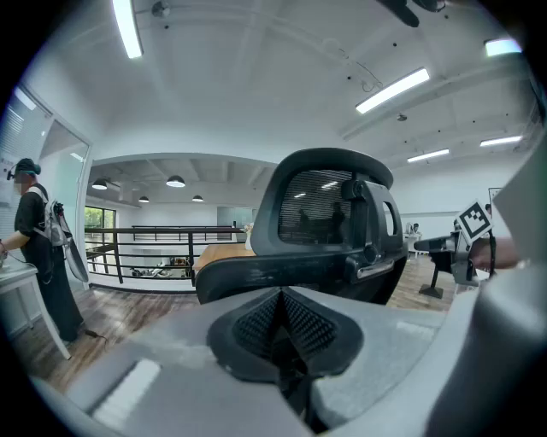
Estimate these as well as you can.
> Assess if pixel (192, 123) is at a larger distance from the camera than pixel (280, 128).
nope
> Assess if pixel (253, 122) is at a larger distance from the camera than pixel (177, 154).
yep
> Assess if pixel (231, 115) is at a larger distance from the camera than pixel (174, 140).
yep
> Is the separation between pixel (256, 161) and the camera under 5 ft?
nope
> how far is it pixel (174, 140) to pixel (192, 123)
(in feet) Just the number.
1.4
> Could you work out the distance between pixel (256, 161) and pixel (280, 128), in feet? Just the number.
2.9
